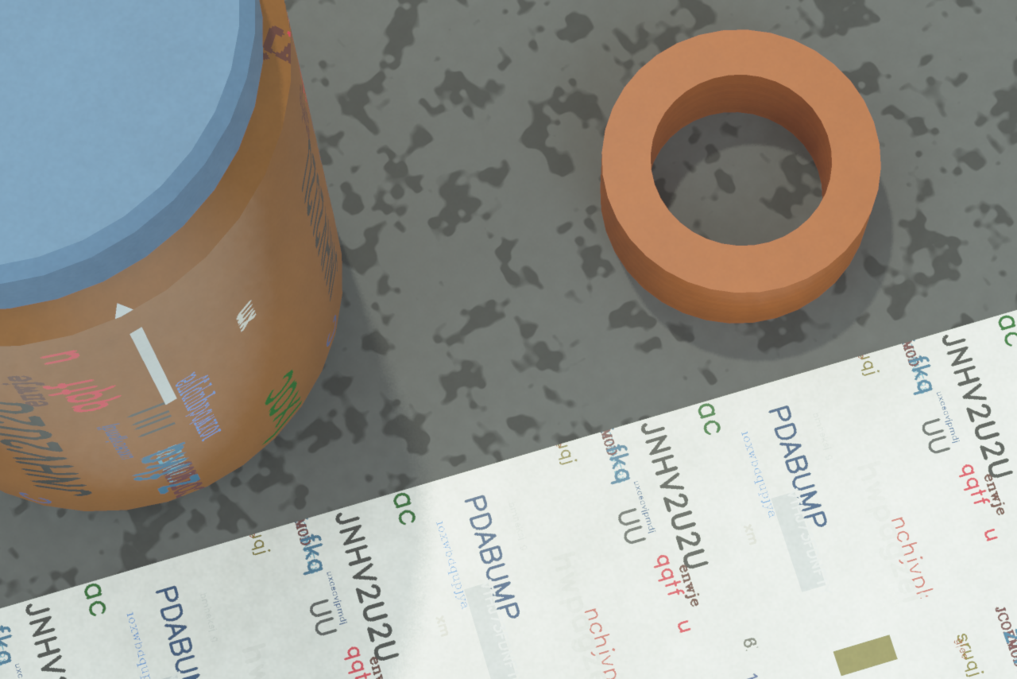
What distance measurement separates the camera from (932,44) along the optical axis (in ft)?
1.746

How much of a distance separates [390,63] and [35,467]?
10.9 centimetres

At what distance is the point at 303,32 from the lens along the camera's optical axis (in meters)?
0.535

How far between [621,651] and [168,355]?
113 mm

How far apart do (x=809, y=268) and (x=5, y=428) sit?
5.64 inches

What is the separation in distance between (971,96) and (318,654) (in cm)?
15.7

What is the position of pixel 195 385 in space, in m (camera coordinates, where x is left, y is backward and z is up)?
(0.049, -0.450, -0.007)

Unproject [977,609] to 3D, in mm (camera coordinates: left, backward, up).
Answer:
(-82, -503, -47)

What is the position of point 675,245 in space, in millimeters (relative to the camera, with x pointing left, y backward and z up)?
(-29, -502, 16)

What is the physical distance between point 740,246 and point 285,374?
83 millimetres

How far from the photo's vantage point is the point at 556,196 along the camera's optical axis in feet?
1.722

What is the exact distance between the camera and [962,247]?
1.710ft

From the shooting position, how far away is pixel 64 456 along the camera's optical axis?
0.465 m

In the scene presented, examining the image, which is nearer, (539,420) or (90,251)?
(90,251)

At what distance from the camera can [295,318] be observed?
0.471 m

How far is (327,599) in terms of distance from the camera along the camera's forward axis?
505 mm

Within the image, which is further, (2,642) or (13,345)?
(2,642)

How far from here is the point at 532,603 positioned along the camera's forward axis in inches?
19.84

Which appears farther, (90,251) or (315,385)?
(315,385)

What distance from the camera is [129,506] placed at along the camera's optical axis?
50.2 centimetres
